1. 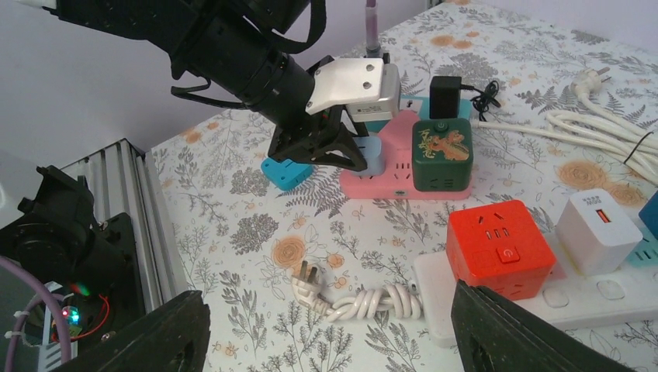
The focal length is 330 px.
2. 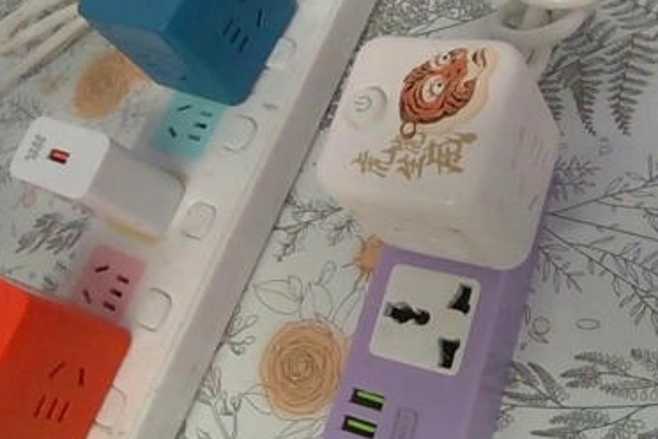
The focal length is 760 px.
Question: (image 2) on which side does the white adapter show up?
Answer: left

